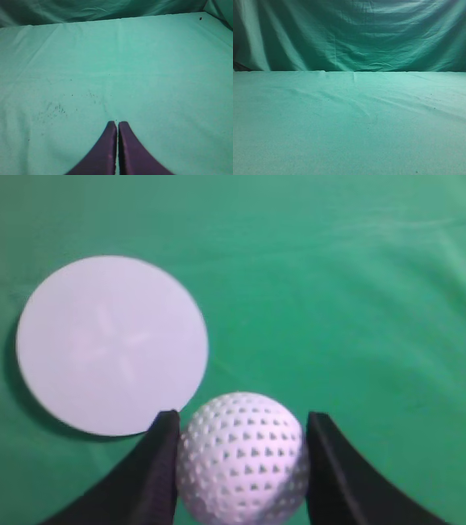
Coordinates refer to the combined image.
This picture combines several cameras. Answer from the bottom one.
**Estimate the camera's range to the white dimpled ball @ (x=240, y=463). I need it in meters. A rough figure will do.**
About 0.10 meters

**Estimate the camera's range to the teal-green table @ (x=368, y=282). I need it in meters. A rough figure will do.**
About 0.26 meters

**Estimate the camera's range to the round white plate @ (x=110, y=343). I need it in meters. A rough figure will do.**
About 0.26 meters

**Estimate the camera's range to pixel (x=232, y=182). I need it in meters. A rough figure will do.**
About 0.26 meters

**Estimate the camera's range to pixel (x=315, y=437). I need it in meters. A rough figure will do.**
About 0.10 meters

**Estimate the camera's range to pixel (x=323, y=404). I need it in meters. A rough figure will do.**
About 0.27 meters

